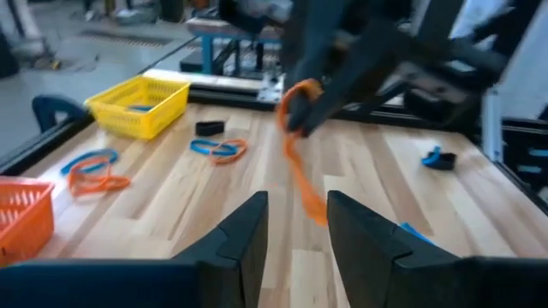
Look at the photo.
The straight-line distance between the gripper tips and the orange basket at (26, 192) is 31.0 centimeters.
